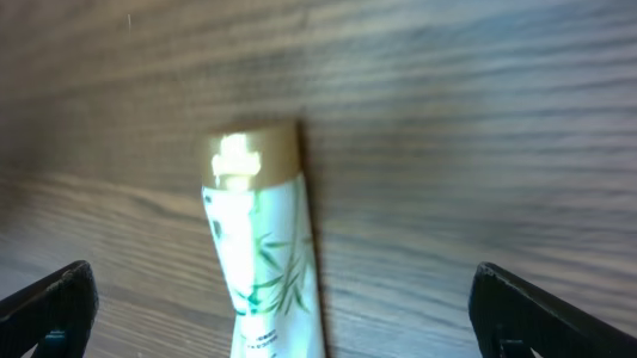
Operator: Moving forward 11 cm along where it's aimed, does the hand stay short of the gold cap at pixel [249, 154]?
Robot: no
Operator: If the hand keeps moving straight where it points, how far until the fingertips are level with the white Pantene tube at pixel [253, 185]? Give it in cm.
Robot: To be level with the white Pantene tube at pixel [253, 185], the gripper must still advance 7.6 cm.
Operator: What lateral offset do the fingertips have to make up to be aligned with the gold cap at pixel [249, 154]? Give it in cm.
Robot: I need to move sideways to line up with the gold cap at pixel [249, 154], and the move is 1.4 cm left.
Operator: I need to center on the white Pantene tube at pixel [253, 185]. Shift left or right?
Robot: Relative to my fingers, the white Pantene tube at pixel [253, 185] is on my left.
